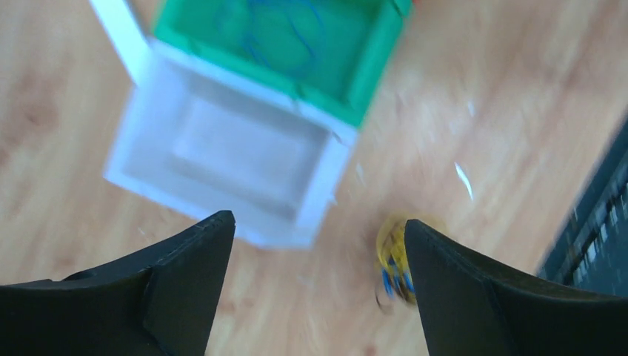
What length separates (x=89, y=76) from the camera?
0.33 meters

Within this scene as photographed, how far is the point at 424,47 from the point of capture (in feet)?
1.02

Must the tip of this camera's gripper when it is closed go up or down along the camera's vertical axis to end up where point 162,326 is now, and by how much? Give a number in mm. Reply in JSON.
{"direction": "down", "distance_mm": 20}

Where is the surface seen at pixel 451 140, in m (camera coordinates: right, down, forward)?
(0.132, -0.041, 0.319)

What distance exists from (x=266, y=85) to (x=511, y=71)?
9.44 inches

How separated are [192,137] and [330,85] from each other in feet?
0.49

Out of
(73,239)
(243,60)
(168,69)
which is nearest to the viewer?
(243,60)

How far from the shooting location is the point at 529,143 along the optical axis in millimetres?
316

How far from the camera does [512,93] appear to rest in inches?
12.26

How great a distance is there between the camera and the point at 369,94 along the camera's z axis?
0.28 metres

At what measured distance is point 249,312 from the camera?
1.140 ft

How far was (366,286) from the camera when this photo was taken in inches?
13.34

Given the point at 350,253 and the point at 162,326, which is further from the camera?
the point at 350,253

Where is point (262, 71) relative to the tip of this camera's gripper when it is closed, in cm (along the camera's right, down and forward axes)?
(-4.3, -10.1, 9.3)

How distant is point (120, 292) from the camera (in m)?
0.07

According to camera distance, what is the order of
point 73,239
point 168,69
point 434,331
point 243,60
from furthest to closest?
point 73,239 > point 168,69 > point 243,60 > point 434,331

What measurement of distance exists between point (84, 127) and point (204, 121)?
130 mm

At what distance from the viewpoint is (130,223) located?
34.2 cm

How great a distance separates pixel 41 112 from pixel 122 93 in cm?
9.2

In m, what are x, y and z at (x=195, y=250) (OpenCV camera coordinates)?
(-0.041, 0.023, 0.106)

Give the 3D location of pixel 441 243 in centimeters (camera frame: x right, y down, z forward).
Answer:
(4.1, 2.1, 10.6)

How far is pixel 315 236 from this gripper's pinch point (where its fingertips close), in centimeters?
19.1

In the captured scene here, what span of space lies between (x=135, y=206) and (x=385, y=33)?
30.5 centimetres

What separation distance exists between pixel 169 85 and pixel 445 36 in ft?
0.86

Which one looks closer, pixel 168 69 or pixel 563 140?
pixel 168 69

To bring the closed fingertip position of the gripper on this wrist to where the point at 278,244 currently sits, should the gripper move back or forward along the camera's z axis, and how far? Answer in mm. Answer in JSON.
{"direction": "forward", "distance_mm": 126}

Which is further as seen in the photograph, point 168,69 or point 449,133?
point 449,133
